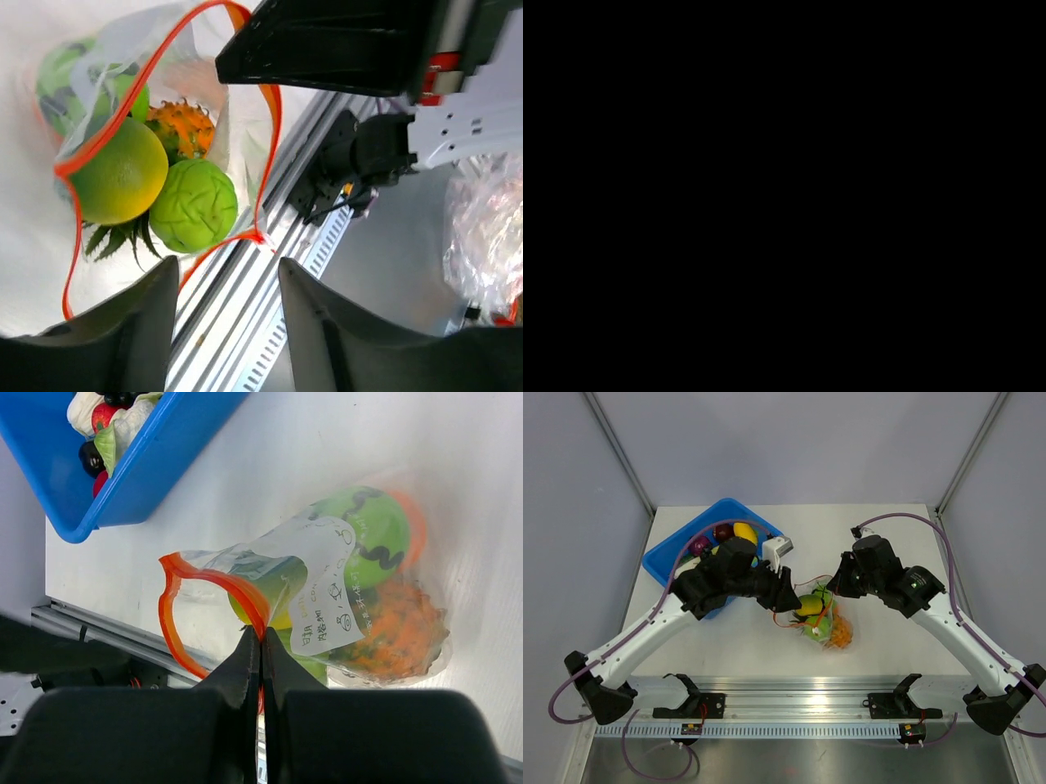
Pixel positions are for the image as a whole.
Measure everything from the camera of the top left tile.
**In image terms, is the yellow-green fruit @ column 117, row 171 left of the end effector? Write 1 for yes and 0 for no.**
1

**In image terms, is the green apple @ column 191, row 205 left of the end effector? Write 1 for yes and 0 for no.**
1

**How much more forward travel do the fingers need to be level with the yellow-green fruit @ column 117, row 171?**
0.087 metres

**From the fingertips, how far forward (along the gripper axis) is the green apple @ column 191, row 205?**
0.091 metres

